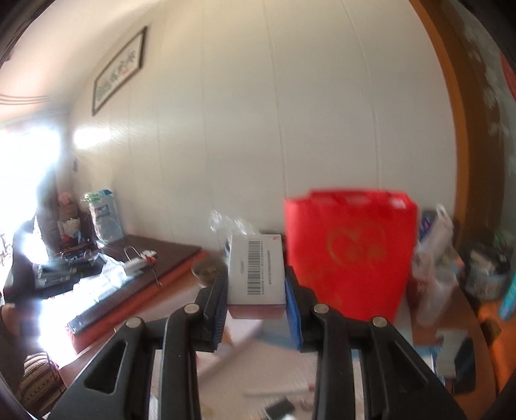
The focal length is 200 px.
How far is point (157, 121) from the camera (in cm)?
104.2
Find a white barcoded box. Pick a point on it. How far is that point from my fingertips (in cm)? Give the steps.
Where the fingertips would meet: pixel (258, 273), depth: about 12.9 cm
White barcoded box: pixel (257, 268), depth: about 11.1 cm
Forward = object depth - fingertip depth = 11.1 - 12.9 = -1.8 cm
Right of the fingertips: about -0.1 cm
Down from the fingertips: about -0.8 cm
Straight-line distance = sqrt(forward^2 + right^2 + down^2) = sqrt((-1.8)^2 + (-0.1)^2 + (-0.8)^2) = 2.0 cm
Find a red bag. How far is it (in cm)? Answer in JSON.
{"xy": [350, 242], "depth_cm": 32.9}
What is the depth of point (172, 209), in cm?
117.6
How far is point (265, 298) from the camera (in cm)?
9.9
